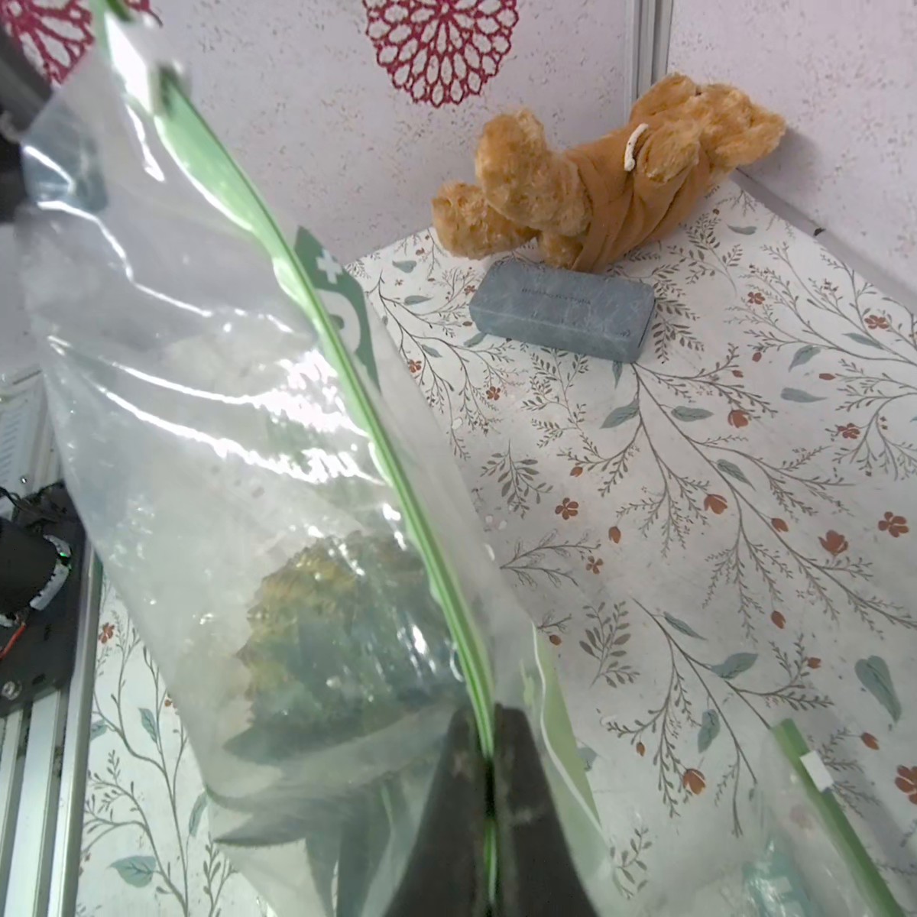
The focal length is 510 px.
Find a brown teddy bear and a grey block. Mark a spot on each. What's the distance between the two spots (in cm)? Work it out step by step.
Brown teddy bear: at (604, 196), depth ≈ 44.1 cm
Grey block: at (538, 303), depth ≈ 46.9 cm
Offset in the image plane ≈ 9.6 cm
Depth offset = 46.9 − 44.1 = 2.8 cm
Distance = √(offset in the image plane² + depth offset²) = √(9.6² + 2.8²) = 10.0 cm
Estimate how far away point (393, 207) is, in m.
0.670
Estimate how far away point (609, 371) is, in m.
0.457
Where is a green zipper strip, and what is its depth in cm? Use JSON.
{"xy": [793, 743], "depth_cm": 28.8}
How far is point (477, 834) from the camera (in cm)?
6.8
